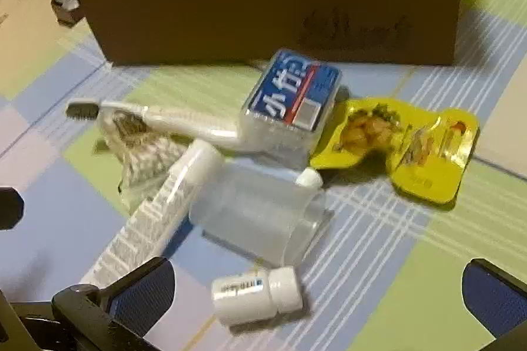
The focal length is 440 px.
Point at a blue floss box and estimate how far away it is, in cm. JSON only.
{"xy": [294, 102], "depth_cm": 29.3}
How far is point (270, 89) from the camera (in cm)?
29.5
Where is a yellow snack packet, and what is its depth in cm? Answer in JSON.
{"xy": [403, 144], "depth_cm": 28.6}
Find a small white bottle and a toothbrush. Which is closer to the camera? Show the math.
Small white bottle: at (258, 294), depth ≈ 22.1 cm
Toothbrush: at (161, 120), depth ≈ 30.8 cm
Compare the depths: 22.1 < 30.8
Closer: small white bottle
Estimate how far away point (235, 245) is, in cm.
26.9
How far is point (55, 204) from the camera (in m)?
0.304
